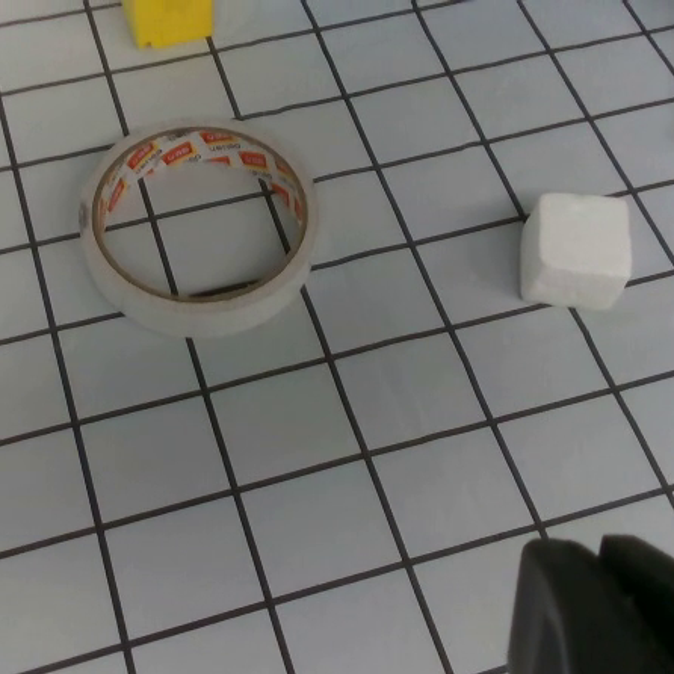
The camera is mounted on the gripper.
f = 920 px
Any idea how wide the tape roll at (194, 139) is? Roughly 9.3 cm
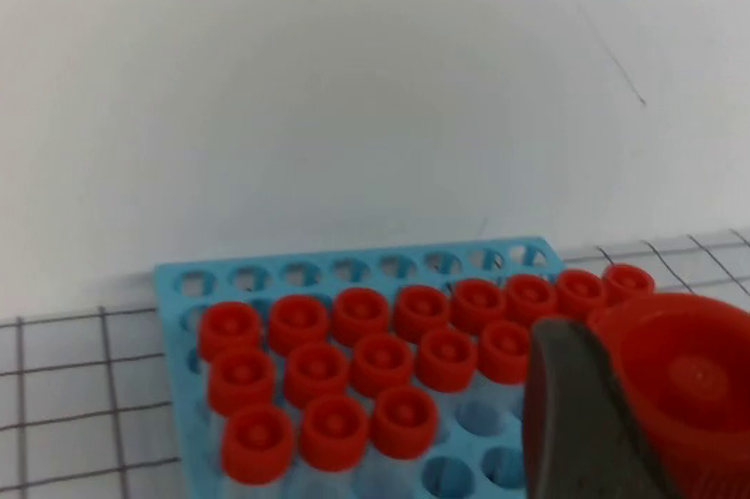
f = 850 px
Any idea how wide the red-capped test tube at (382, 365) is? Roughly 3.2 cm
